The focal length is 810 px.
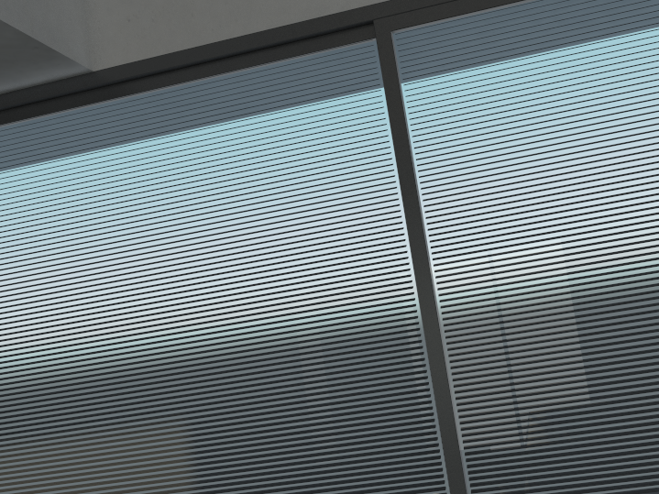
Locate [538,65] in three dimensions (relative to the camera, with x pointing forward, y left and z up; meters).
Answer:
(2.44, -0.63, 0.55)

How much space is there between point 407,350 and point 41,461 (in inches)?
51.0

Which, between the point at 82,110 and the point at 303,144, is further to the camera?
the point at 82,110

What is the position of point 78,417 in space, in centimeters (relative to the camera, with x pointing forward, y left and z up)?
(272, 83, -56)

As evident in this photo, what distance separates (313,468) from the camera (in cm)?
250

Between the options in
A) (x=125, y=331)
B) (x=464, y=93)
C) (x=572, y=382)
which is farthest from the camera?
(x=125, y=331)

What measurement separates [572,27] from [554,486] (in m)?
1.36

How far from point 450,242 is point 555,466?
73cm

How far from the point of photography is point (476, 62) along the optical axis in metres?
2.49

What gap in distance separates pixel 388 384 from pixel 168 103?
1192mm

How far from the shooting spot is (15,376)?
110 inches

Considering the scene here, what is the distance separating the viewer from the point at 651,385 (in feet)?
7.45

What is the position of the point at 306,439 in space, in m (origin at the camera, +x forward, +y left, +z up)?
(2.51, 0.07, -0.60)

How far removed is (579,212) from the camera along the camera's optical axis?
7.78ft

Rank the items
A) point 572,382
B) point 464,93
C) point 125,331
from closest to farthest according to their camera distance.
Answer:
point 572,382 → point 464,93 → point 125,331

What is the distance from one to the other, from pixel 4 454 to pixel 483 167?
1871mm

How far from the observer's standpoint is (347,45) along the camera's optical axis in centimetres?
259

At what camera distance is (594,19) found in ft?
7.91

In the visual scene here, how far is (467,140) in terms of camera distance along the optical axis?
2.47 m

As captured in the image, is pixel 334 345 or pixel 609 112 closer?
pixel 609 112

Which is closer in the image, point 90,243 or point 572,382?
point 572,382

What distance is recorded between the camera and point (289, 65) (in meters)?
2.67

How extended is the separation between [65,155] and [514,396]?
1705 millimetres
